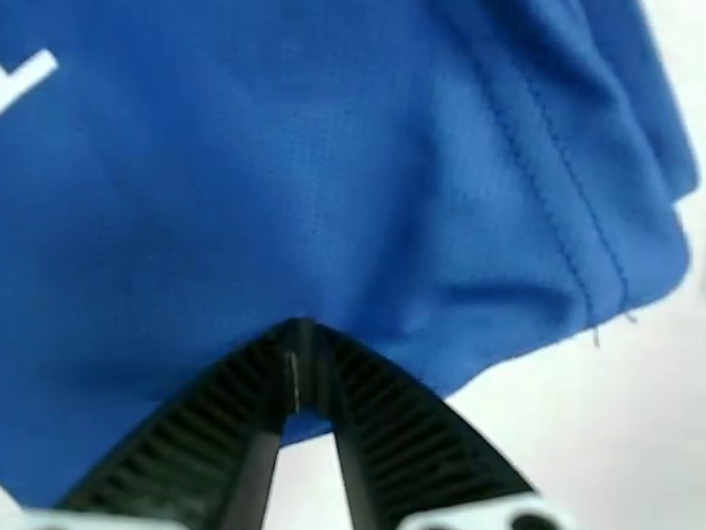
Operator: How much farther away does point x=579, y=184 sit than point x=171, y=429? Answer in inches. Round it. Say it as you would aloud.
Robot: One inch
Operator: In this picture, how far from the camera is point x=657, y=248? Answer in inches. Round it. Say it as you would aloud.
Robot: Five inches
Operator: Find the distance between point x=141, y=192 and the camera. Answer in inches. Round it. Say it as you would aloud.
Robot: Five inches
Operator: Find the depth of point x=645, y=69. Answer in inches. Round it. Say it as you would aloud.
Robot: Four inches
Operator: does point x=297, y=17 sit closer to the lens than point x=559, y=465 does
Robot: Yes
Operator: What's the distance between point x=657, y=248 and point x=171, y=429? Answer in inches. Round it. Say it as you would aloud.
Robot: Four inches
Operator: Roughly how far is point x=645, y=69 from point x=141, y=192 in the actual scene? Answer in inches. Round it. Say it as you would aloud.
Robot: Four inches
